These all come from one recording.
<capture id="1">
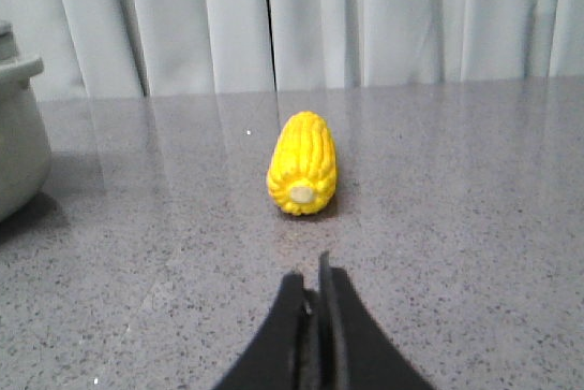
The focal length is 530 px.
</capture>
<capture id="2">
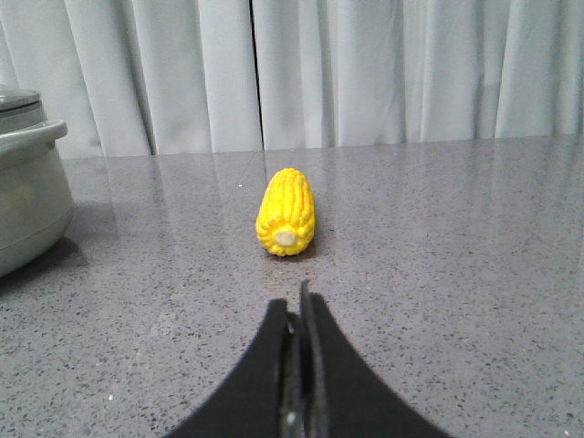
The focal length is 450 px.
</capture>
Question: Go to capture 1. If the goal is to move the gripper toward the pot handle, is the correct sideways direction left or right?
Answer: left

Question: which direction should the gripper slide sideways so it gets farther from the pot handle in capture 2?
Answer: right

